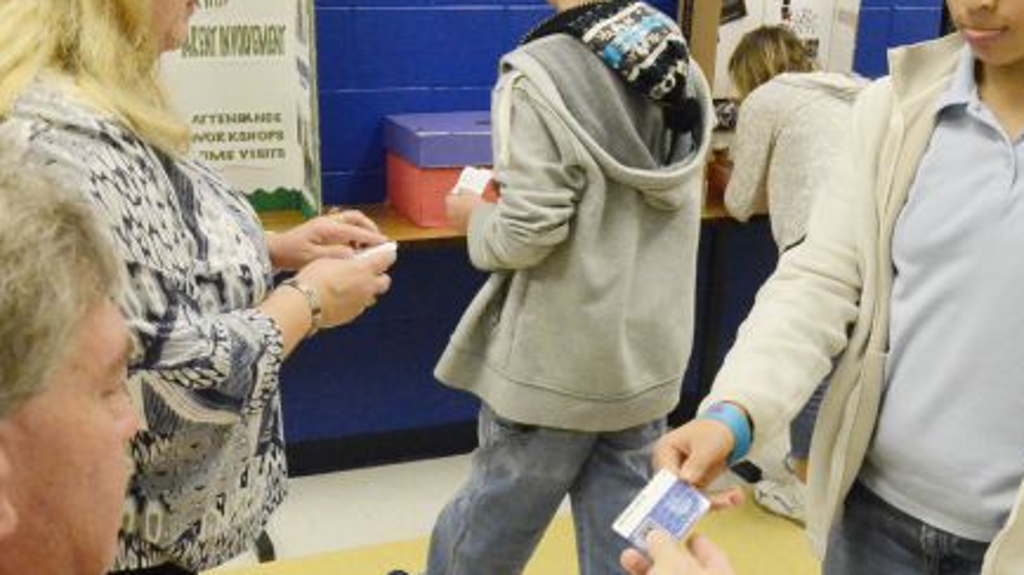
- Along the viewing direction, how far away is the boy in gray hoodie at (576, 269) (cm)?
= 313
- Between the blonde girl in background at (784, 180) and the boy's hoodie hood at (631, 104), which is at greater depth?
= blonde girl in background
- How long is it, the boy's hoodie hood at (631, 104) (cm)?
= 31
